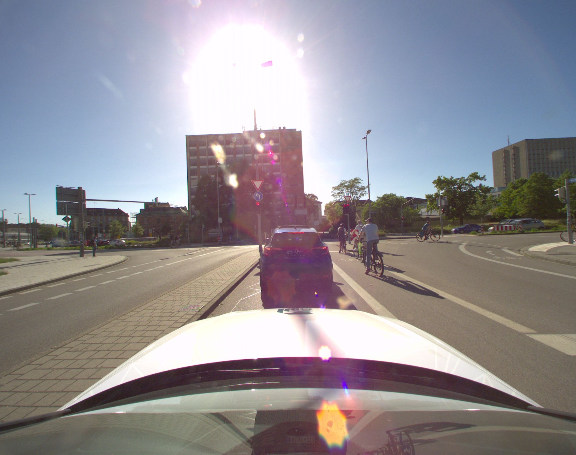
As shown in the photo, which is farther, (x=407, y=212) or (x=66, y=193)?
(x=407, y=212)

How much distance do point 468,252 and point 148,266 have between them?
1616cm

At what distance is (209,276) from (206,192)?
48.6 meters

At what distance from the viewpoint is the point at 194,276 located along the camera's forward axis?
712 cm

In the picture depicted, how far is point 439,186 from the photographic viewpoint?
4735 cm

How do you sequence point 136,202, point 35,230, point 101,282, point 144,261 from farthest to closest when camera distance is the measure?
point 35,230 > point 136,202 > point 144,261 > point 101,282

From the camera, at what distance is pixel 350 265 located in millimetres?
8445

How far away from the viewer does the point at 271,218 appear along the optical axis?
61.0 m

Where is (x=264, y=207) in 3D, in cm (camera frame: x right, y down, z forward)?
(-694, -465, 5447)

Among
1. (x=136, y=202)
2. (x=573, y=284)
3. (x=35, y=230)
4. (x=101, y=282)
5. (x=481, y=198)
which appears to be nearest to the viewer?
(x=573, y=284)

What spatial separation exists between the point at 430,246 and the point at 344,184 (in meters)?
53.9

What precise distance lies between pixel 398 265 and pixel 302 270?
5123 millimetres

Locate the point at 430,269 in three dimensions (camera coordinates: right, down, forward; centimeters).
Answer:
(477, 147, 744)

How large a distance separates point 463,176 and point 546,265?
4966 cm

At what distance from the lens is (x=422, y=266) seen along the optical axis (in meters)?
7.96

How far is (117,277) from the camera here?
25.7 feet

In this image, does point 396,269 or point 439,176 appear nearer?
point 396,269

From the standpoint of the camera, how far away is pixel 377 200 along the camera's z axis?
1813 inches

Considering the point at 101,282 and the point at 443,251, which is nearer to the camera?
the point at 101,282

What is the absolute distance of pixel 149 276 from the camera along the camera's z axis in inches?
301

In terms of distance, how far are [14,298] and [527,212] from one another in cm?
7192

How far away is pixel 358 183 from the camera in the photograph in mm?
67987

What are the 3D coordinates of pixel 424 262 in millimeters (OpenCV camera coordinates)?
(5395, 1472, 8793)
